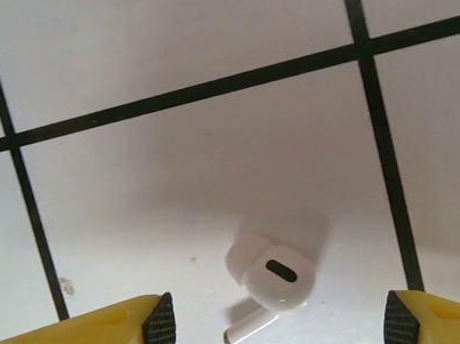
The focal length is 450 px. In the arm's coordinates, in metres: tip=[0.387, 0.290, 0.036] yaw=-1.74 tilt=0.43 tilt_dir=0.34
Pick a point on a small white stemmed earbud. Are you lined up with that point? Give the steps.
Small white stemmed earbud: pixel (280, 277)
Going straight down, the gripper lands at: (296, 277)
Gap right in the picture ≈ -0.003 m
Gap up in the picture ≈ 0.000 m
Picture right, in the arm's axes = (cos(yaw), sin(yaw)) = (cos(-1.74), sin(-1.74)) = (-0.168, -0.986)
Picture up, in the arm's axes = (-sin(yaw), cos(yaw)) = (0.986, -0.168)
Move = gap right × picture right + gap up × picture up = -0.003 × (-0.168, -0.986) + 0.000 × (0.986, -0.168) = (0.001, 0.003) m
New position = tip + move = (0.387, 0.290) + (0.001, 0.003) = (0.388, 0.293) m
Distance to move = √(0.001² + 0.003²) = 0.003 m
Lined up (within 0.02 m)? 0.003 < 0.02, so yes
